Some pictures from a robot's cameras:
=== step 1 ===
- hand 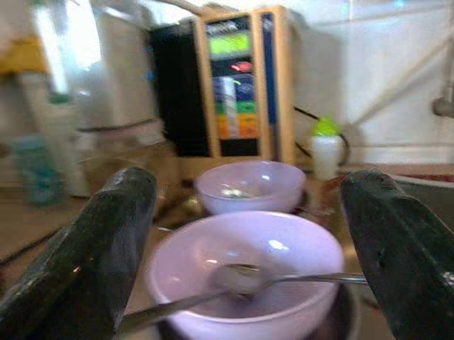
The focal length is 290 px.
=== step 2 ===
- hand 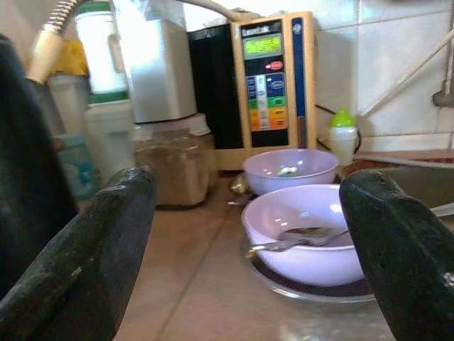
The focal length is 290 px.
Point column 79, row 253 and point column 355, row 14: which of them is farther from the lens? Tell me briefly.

Point column 355, row 14.

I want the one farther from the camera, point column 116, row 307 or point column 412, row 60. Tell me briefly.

Point column 412, row 60 is deeper.

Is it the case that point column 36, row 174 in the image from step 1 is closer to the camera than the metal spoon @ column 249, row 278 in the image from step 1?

No.

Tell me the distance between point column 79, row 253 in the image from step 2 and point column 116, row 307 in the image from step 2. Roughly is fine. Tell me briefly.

It comes to 0.02 meters.

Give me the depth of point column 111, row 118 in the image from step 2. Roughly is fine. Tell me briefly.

The depth is 0.55 meters.

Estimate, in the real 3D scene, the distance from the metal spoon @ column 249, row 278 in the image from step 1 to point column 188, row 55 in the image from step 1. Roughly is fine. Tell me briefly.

That's roughly 0.36 meters.

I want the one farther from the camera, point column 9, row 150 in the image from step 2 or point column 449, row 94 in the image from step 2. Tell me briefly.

The farther one is point column 449, row 94 in the image from step 2.

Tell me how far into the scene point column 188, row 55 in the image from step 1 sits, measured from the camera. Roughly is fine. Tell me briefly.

It's 0.46 meters away.

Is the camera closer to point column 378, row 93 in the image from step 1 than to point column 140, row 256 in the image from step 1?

No.

